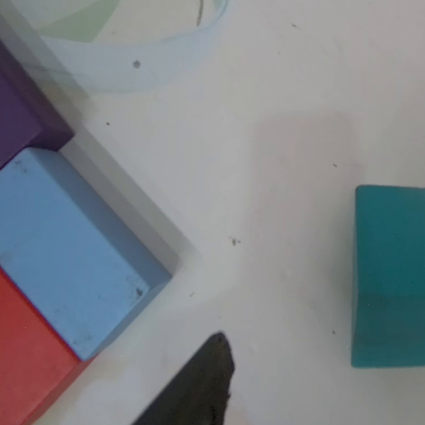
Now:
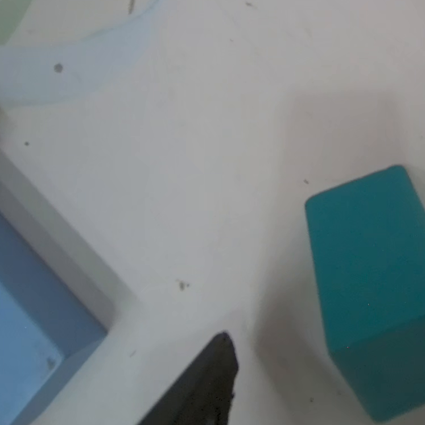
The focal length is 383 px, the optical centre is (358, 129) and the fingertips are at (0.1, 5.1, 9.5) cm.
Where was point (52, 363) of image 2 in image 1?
[140, 292]
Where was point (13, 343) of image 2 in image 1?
[108, 276]
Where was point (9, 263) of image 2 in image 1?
[101, 216]
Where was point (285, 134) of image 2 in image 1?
[321, 129]
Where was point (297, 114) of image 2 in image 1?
[330, 115]
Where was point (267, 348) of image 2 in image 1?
[301, 292]
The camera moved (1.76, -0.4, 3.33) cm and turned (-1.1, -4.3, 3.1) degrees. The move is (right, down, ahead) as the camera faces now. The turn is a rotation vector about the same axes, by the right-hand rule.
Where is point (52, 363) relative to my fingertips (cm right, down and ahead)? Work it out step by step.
In image 1: (140, 292)
Lens distortion: small
Corrected for the turn = (140, 292) rotated by (1.1, 4.3, -3.1) degrees = (186, 288)
Parallax in x = 186 − 52 = 134 px
Pixels from centre = 186 − 358 = -172 px
Depth = (focal length × move right − pixels from centre × move ahead) ÷ parallax = (383 × 1.76 − (-172) × 3.33) ÷ 134 = (674.08 − (-572.76)) ÷ 134 = 1246.84 ÷ 134 = 9.3 cm
Right of the camera ≈ -7.5 cm
Down from the camera ≈ 5.3 cm
Offset = (right, down, depth) − fingertips = (-7.5, 5.3, 9.3) − (0.1, 5.1, 9.5) = (-7.6, 0.2, -0.2) cm
Between the fingers? no
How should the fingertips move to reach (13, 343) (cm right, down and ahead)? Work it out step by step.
In image 1: (108, 276)
Lens distortion: small
Corrected for the turn = (108, 276) rotated by (1.1, 4.3, -3.1) degrees = (156, 273)
Parallax in x = 156 − 13 = 143 px
Pixels from centre = 156 − 358 = -202 px
Depth = (focal length × move right − pixels from centre × move ahead) ÷ parallax = (383 × 1.76 − (-202) × 3.33) ÷ 143 = (674.08 − (-672.66)) ÷ 143 = 1346.74 ÷ 143 = 9.4 cm
Right of the camera ≈ -8.5 cm
Down from the camera ≈ 4.9 cm
Offset = (right, down, depth) − fingertips = (-8.5, 4.9, 9.4) − (0.1, 5.1, 9.5) = (-8.6, -0.2, -0.1) cm
Between the fingers? no
